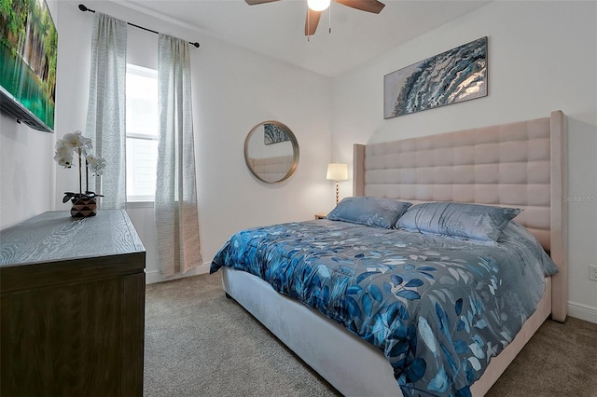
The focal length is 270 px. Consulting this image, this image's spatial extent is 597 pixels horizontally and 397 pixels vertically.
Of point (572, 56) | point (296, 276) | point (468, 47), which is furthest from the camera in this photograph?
point (468, 47)

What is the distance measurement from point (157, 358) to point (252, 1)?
2.56m

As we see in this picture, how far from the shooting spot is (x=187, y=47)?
9.93 feet

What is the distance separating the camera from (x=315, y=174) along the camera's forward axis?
429 cm

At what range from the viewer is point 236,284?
2.30 metres

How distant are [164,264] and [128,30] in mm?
2433

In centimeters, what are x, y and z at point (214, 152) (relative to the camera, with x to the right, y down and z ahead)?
(-103, -57, 331)

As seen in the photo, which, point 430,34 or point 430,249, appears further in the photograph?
point 430,34

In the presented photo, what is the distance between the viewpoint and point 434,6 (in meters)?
2.63

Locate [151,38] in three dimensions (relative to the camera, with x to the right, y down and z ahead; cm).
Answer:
(-157, -170, 288)

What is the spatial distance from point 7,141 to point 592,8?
12.7ft

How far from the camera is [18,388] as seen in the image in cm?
64

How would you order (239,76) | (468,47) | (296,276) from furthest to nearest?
1. (239,76)
2. (468,47)
3. (296,276)

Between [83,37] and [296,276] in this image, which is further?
[83,37]

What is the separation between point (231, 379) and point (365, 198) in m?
2.17

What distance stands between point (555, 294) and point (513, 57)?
81.4 inches

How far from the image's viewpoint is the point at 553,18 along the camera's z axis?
224 centimetres

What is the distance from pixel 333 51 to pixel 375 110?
94 cm

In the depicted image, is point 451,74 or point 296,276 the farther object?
point 451,74

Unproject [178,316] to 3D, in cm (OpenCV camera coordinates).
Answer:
(-98, 96, 221)

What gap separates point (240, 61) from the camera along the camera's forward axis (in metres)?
3.47

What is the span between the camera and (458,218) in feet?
7.14

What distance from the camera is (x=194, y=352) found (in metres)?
1.73
